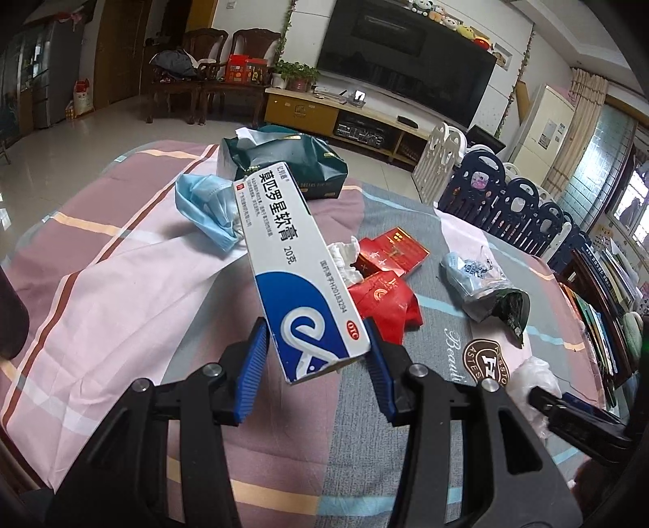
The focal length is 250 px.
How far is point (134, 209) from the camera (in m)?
0.245
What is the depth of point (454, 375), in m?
0.191
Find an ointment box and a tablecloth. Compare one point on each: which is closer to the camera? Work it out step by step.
Ointment box: pixel (298, 272), depth ≈ 11.7 cm
Tablecloth: pixel (121, 293), depth ≈ 16.5 cm
Comparison: 11.7 < 16.5
Answer: ointment box
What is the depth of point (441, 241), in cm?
35.9
